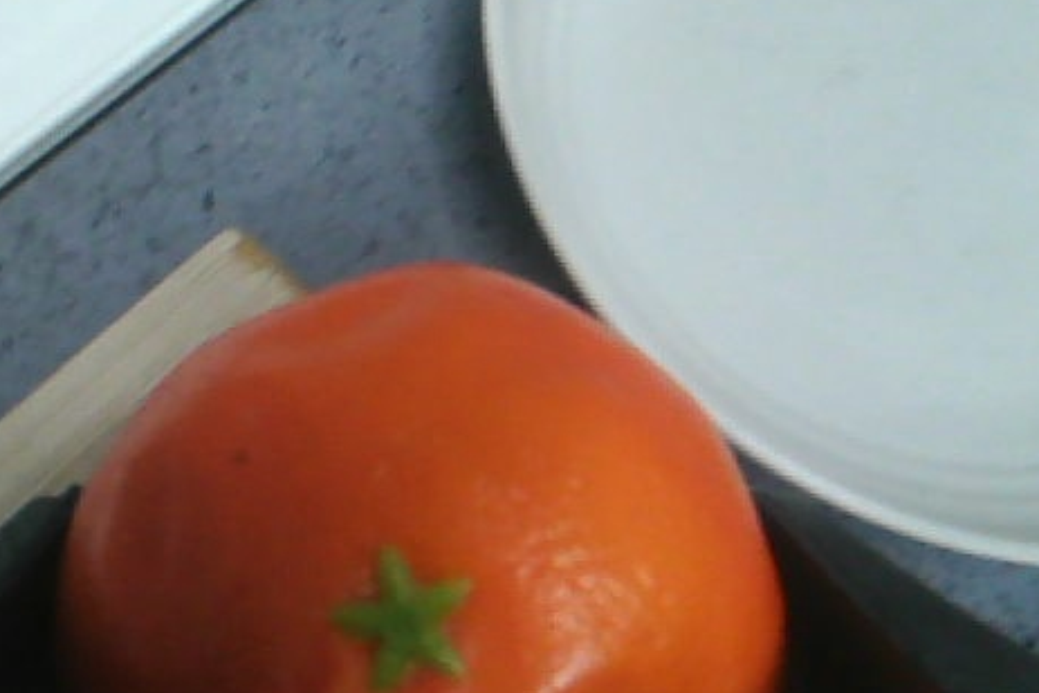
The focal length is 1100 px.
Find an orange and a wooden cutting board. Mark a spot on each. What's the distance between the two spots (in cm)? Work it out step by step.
Orange: pixel (423, 611), depth ≈ 8.3 cm
Wooden cutting board: pixel (59, 431), depth ≈ 17.2 cm
Offset across the image ≈ 5.6 cm
Depth offset = 17.2 - 8.3 = 8.9 cm
Straight-line distance = √(offset across the image² + depth offset²) = √(5.6² + 8.9²) = 10.5 cm
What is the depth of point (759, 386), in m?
0.206
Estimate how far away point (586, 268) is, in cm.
18.6
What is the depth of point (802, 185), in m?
0.221
